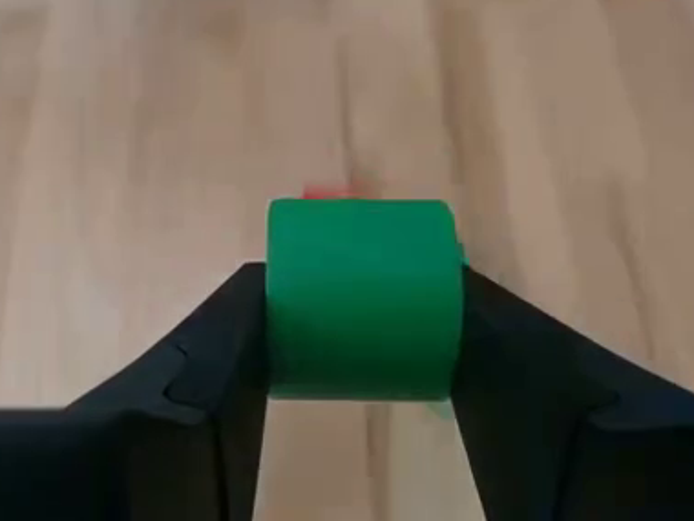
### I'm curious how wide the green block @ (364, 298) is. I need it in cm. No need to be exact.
The physical width of the green block @ (364, 298) comes out to 3 cm.

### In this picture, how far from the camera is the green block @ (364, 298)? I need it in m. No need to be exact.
The green block @ (364, 298) has a depth from the camera of 0.09 m.

